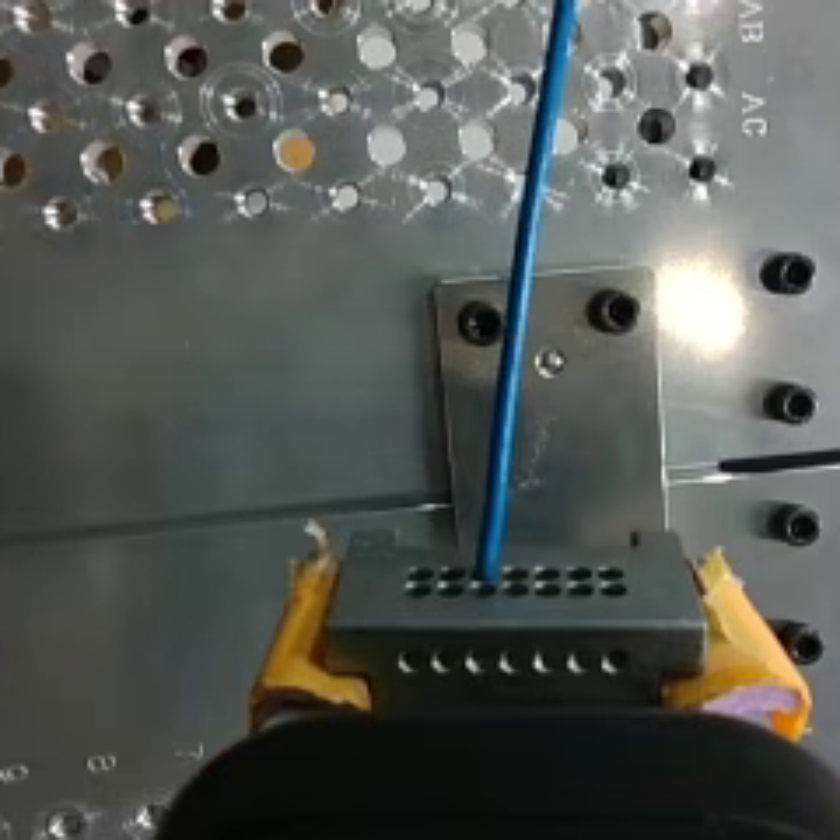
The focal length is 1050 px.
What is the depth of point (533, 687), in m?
0.114
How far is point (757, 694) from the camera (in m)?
0.112
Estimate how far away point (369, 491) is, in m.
0.242
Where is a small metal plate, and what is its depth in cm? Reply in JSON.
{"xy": [572, 635], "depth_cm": 11.2}
